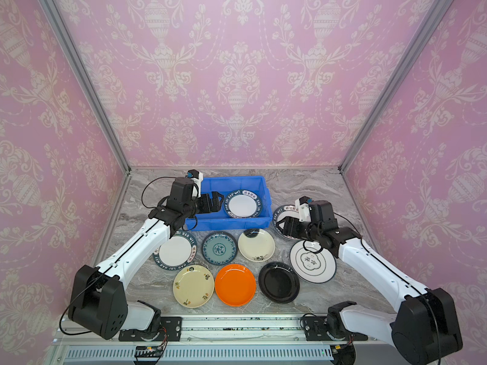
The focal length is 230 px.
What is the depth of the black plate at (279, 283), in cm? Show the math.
Endpoints: (258, 283), (300, 283)
True span ≈ 15.5 cm
Apparent span = 300 - 258 = 42 px
Distance = focal length · true span / apparent span = 230 · 15.5 / 42 = 84.9 cm
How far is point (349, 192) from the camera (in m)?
1.190
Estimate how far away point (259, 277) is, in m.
0.852
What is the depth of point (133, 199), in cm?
111.4
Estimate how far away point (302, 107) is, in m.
0.986
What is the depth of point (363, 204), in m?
1.105
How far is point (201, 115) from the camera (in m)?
1.024
